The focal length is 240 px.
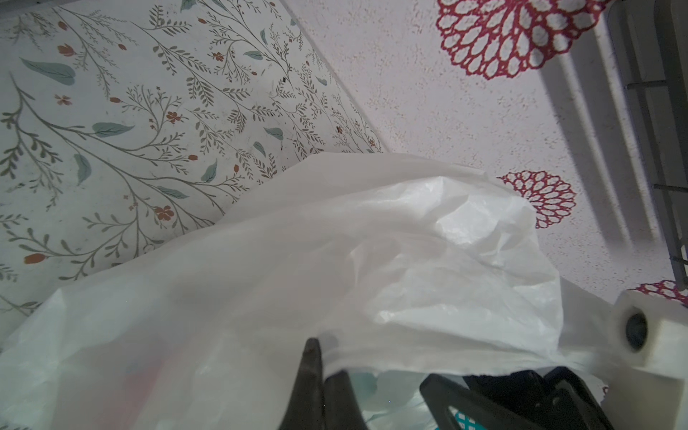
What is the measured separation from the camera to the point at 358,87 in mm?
511

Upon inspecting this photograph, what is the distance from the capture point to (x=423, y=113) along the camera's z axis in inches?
19.41

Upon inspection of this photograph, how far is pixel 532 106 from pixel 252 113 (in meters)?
0.466

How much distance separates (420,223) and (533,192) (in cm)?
50.8

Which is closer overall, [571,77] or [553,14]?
[553,14]

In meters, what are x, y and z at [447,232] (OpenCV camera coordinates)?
(0.084, 0.012, 0.163)

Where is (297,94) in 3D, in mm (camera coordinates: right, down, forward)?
(-45, -186, 402)

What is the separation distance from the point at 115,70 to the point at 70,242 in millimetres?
168

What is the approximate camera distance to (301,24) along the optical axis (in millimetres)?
459

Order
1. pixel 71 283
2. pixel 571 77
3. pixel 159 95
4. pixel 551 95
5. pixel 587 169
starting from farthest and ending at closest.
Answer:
pixel 587 169 > pixel 551 95 > pixel 571 77 > pixel 159 95 > pixel 71 283

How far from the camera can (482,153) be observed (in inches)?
19.57

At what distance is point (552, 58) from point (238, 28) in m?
0.473

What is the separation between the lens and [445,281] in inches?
4.64

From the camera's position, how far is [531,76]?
0.384 metres

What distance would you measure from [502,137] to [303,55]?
1.327 ft

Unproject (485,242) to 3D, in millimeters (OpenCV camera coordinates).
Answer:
(112, 19, 167)

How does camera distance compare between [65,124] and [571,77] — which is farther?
[571,77]

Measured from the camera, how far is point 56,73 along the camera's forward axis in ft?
0.716

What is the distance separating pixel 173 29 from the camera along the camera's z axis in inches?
11.63

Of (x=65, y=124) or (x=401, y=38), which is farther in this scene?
(x=401, y=38)

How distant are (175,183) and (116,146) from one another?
0.058m

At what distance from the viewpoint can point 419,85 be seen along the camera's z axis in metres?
0.461

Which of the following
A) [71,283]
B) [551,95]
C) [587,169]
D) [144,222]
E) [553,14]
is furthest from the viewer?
[587,169]
